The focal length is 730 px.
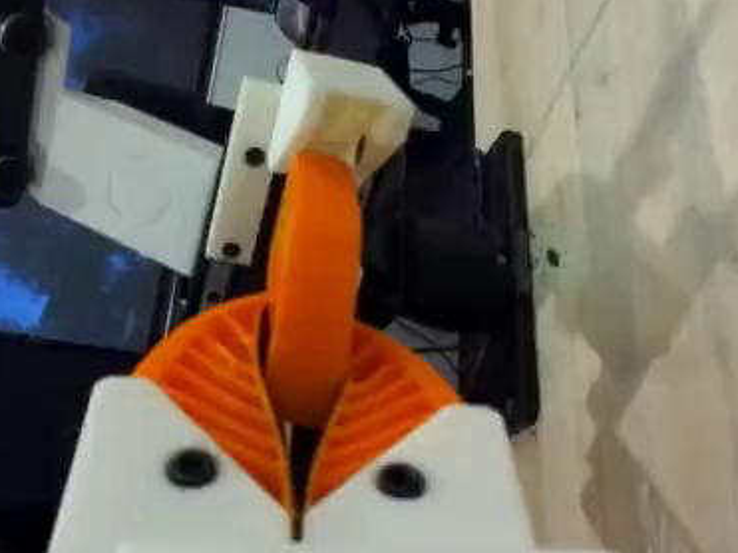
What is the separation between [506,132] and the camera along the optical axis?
0.497m

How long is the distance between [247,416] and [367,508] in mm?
36

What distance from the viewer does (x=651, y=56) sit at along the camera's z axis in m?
0.370

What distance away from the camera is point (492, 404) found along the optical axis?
1.420ft

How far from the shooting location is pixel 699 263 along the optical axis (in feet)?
1.025

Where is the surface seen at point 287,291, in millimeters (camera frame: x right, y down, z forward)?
(-19, 3, 168)

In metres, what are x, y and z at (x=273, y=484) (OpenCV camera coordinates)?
(-0.019, 0.041, 0.141)

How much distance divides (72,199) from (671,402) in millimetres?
266

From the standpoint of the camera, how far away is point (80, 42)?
266.1cm

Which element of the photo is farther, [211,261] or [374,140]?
[211,261]

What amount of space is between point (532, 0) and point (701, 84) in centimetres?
21.9

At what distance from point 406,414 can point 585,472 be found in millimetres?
224

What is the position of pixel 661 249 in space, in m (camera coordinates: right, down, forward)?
(0.126, -0.012, 0.336)

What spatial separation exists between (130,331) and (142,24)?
4.215 ft

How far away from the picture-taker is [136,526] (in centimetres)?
12.2

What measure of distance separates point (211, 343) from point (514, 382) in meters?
0.275

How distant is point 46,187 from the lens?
311 mm

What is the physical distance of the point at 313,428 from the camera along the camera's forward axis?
0.170 meters

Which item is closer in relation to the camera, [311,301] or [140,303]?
[311,301]

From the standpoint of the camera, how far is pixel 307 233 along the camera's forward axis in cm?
17.0

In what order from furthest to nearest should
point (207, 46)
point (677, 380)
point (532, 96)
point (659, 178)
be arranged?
point (207, 46) > point (532, 96) > point (659, 178) > point (677, 380)

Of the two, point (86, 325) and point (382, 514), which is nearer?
point (382, 514)

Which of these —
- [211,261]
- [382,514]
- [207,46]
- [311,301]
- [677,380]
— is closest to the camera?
[382,514]
